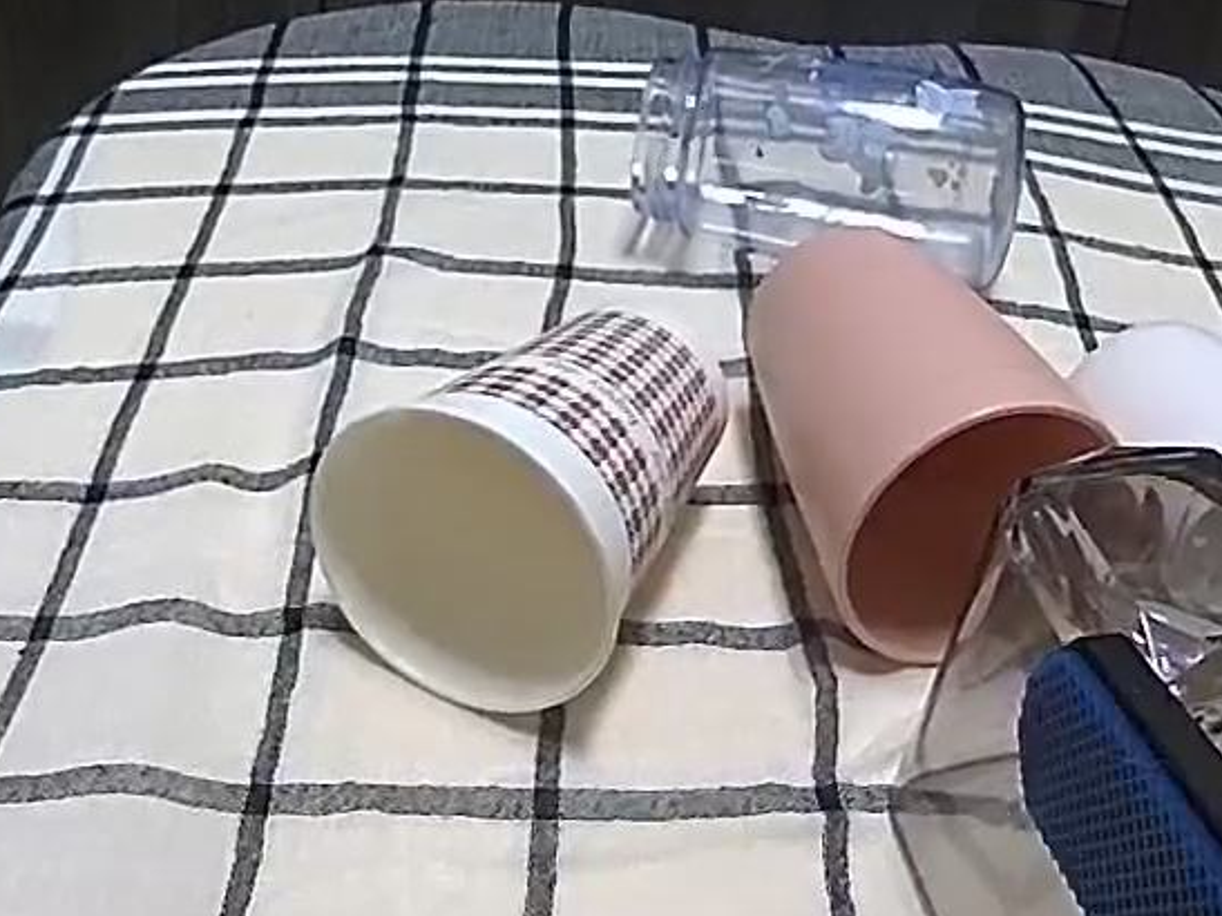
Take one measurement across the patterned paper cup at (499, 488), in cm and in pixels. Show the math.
True size ≈ 9.2 cm
Endpoints: (408, 673), (586, 315)
Apparent size = sqrt((586 - 408)^2 + (673 - 315)^2) = 400 px
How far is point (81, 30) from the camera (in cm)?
103.0
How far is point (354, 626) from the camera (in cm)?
31.0
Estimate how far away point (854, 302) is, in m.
0.328
